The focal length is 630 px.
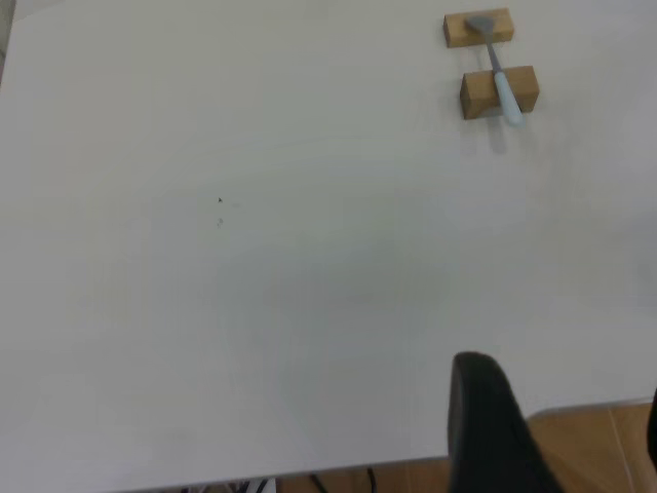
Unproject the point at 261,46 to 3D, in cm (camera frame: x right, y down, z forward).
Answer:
(-7.4, -20.6, 62.8)

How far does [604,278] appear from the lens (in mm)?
496

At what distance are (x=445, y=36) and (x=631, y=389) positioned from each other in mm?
363

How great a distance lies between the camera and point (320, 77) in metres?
0.60

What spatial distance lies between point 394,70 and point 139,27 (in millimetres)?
269

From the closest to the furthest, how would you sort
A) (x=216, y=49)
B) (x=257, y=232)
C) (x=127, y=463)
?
1. (x=127, y=463)
2. (x=257, y=232)
3. (x=216, y=49)

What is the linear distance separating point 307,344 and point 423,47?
1.033 feet

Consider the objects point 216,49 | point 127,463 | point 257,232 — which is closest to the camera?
point 127,463

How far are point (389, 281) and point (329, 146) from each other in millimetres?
144

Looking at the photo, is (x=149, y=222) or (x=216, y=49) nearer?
(x=149, y=222)

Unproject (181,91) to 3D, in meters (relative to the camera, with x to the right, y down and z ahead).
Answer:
(-0.149, -0.157, 0.611)

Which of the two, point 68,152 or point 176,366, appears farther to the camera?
point 68,152

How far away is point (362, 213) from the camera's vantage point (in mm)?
538

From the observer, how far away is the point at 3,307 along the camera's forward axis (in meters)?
0.53

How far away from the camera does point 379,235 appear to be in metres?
0.53

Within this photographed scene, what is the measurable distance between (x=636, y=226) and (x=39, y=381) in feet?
1.61

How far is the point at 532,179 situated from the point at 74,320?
1.307ft

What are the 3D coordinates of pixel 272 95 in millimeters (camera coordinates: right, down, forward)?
(-60, -152, 601)

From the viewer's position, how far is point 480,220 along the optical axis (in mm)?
526

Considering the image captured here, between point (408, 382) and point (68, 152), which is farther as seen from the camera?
point (68, 152)

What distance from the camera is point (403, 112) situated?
580 mm

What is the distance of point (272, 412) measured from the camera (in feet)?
1.54

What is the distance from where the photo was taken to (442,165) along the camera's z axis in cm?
55.2
